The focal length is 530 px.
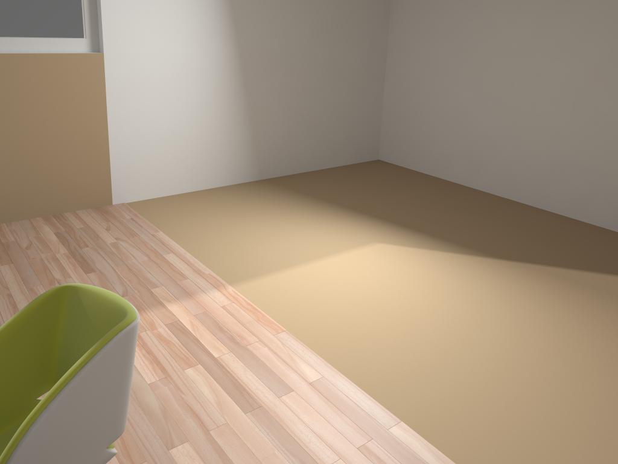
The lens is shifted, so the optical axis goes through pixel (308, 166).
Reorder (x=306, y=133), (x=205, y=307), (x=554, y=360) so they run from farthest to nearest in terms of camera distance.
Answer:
(x=306, y=133), (x=205, y=307), (x=554, y=360)

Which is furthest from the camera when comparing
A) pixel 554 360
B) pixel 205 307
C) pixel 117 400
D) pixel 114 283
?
pixel 114 283

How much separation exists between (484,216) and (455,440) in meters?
2.87

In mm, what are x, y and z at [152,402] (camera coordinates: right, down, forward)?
(-675, 1015, 2288)

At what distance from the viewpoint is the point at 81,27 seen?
4.28 m

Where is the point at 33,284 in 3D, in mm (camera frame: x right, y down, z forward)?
(-1678, 722, 3235)

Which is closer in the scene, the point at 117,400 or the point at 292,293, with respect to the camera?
the point at 117,400

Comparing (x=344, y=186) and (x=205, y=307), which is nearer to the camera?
(x=205, y=307)

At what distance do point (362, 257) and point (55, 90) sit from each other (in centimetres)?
270

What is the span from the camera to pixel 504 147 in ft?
17.2

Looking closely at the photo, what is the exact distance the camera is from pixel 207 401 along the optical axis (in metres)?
2.31

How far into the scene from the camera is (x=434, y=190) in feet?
18.0

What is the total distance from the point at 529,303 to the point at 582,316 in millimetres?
289

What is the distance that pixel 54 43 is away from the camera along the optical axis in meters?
4.17

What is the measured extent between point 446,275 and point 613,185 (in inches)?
77.3

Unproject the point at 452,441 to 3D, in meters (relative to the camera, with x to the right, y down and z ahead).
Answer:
(0.58, 1.11, 2.14)

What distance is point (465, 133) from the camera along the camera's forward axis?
5590mm

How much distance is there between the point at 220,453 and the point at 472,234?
289cm

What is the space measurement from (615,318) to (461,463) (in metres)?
1.65

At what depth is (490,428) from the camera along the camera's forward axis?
2.22m

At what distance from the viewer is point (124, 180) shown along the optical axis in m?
4.68

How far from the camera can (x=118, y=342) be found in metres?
1.40

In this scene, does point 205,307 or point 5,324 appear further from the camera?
point 205,307
